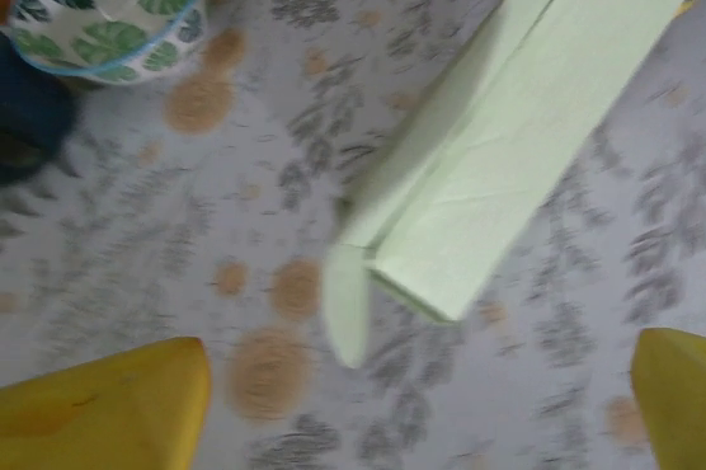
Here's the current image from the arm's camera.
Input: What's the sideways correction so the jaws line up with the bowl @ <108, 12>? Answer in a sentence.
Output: To line the gripper up with the bowl @ <108, 12>, it needs to move 20.8 cm to the left.
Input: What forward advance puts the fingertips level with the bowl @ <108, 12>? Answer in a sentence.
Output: Depth-wise, along the approach, the bowl @ <108, 12> lies in front of the fingers by 27.8 cm.
